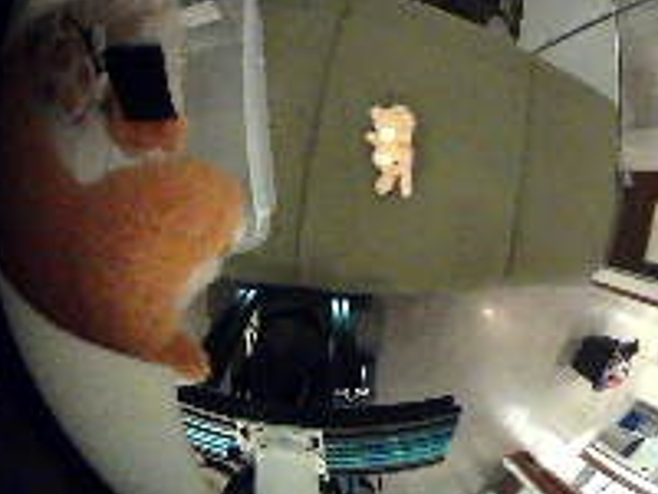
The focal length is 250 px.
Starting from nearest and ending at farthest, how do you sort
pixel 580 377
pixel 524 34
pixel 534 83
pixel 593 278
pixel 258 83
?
pixel 258 83 → pixel 534 83 → pixel 593 278 → pixel 580 377 → pixel 524 34

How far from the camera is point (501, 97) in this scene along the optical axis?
447 mm

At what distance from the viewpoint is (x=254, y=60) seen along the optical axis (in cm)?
30.4

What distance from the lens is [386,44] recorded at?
1.412 feet

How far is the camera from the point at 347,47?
440 mm

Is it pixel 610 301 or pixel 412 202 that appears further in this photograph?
pixel 610 301

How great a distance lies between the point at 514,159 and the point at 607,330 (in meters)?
2.321

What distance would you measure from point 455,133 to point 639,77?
2256 millimetres

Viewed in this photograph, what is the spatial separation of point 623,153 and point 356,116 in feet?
7.235

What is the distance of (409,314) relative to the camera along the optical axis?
115.3cm

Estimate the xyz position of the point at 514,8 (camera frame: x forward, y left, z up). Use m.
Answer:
(1.857, -2.622, 3.700)

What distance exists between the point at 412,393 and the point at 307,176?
1.340 m

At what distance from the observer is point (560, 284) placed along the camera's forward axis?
1.136m

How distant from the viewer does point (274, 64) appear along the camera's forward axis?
0.458 m

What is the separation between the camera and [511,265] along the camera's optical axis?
589 millimetres

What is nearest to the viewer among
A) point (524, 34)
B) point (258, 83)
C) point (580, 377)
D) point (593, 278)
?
point (258, 83)

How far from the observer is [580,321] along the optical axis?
1.238 metres

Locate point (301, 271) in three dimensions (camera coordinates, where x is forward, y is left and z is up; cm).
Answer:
(58.9, 6.3, -5.5)

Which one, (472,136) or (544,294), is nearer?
(472,136)

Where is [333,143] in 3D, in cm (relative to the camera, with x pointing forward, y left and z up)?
(50.4, -0.1, 21.4)

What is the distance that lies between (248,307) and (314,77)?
0.539 metres

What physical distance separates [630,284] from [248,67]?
2.316 m

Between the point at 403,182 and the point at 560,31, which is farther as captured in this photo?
the point at 560,31
